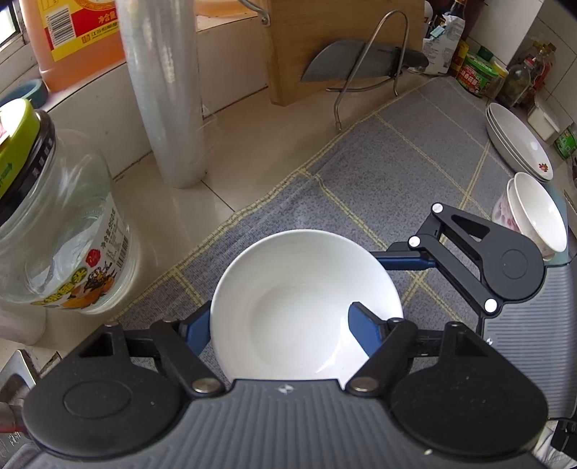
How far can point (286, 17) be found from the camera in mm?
153

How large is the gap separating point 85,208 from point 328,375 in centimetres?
16.6

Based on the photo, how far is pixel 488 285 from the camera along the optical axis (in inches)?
4.42

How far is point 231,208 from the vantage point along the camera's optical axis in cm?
22.7

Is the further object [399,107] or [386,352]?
[399,107]

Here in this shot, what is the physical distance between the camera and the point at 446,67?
393mm

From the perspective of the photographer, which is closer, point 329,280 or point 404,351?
point 404,351

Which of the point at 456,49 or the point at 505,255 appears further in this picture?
the point at 456,49

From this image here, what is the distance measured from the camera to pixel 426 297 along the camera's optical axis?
213 millimetres

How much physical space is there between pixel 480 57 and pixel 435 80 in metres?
0.21

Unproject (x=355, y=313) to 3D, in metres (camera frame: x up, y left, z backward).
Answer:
(-0.037, -0.036, -0.134)

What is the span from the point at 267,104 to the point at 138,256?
22.2 cm

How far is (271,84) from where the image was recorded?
19.9 centimetres

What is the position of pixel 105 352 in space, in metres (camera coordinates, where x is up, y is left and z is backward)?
(-0.040, 0.066, -0.077)

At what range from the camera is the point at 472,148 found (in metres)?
0.33

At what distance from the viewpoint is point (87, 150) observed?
0.12m

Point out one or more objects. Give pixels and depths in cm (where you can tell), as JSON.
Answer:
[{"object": "gray mat", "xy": [415, 152], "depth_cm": 29.1}, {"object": "glass jar", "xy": [54, 235]}]
